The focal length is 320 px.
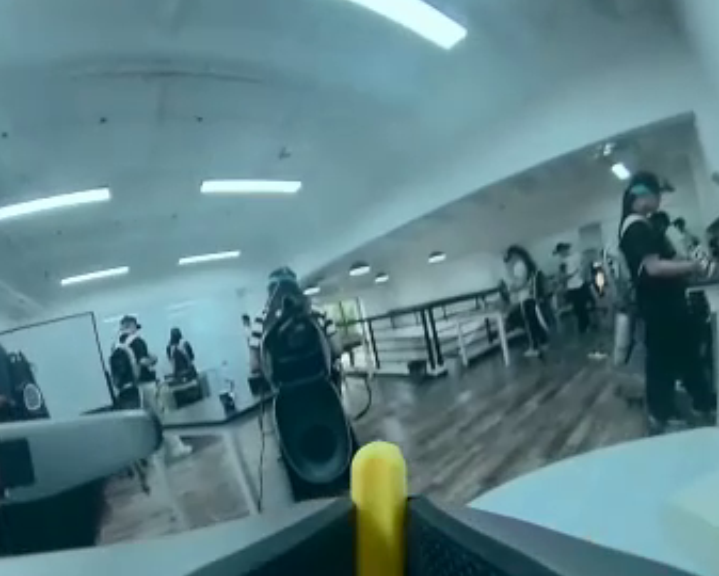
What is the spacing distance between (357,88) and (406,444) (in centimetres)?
342.7

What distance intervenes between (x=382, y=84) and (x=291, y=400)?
125.88 inches

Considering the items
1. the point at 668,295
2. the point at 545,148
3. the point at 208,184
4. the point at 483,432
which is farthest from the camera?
the point at 208,184

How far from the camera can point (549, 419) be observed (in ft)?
6.430

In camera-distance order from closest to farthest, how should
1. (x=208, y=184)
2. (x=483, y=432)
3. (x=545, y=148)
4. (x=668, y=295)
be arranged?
(x=668, y=295), (x=483, y=432), (x=545, y=148), (x=208, y=184)

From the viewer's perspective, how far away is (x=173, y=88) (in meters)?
2.748

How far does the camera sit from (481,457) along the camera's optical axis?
1743 mm

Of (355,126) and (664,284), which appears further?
(355,126)

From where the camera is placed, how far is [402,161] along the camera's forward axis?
4105mm

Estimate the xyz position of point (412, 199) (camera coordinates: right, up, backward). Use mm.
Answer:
(660, 1133, -4076)

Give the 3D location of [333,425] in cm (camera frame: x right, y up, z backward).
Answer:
(-12.9, -64.2, -142.5)

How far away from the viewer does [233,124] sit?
3520mm

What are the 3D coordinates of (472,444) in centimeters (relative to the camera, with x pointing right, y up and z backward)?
(77.4, -106.3, -195.1)

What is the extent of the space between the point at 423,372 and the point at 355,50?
3.509 metres

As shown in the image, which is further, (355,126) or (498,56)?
(355,126)

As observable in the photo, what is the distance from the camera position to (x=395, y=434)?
2481 mm

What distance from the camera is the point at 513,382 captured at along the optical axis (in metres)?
2.923

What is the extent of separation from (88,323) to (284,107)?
2896 mm

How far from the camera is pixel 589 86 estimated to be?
225.0cm

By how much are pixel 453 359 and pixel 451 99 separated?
10.020 ft

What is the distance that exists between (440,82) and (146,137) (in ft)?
10.705

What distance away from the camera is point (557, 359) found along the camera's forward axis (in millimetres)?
3264

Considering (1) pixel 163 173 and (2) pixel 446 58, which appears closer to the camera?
(2) pixel 446 58
